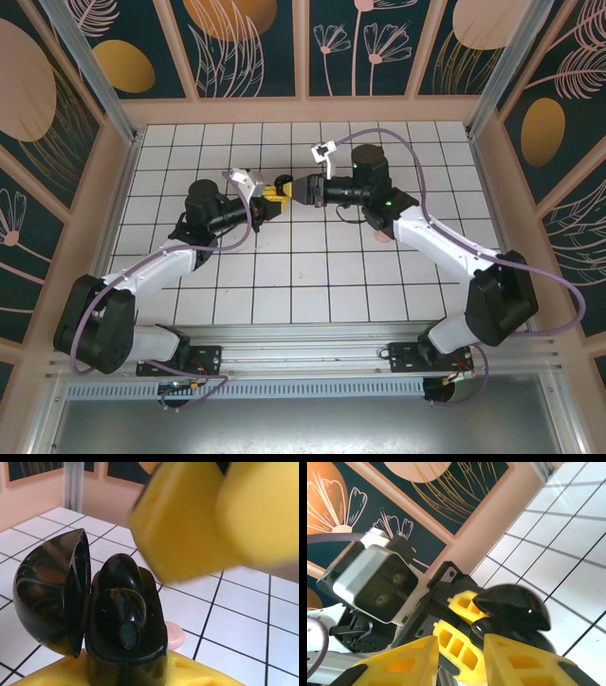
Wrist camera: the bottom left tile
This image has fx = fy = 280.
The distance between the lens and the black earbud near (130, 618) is 6 cm.
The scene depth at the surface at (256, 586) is 62 cm.
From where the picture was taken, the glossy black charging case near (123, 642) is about 6 cm away.
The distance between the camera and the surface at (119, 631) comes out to 6 cm.
